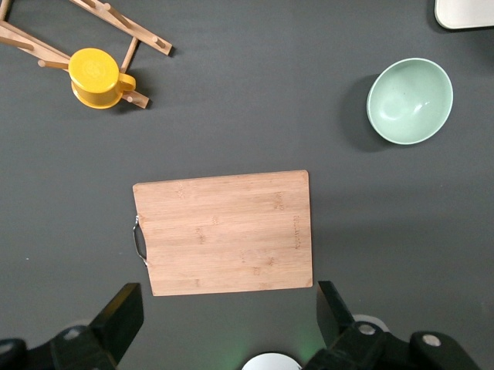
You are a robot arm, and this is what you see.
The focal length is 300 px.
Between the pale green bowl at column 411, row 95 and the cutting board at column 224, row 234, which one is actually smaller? pale green bowl
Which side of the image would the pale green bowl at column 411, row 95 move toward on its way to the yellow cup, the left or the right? left
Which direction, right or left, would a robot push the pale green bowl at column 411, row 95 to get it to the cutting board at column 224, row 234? left
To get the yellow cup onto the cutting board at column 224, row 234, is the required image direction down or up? down
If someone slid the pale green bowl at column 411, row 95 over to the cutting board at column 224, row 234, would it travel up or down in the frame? down
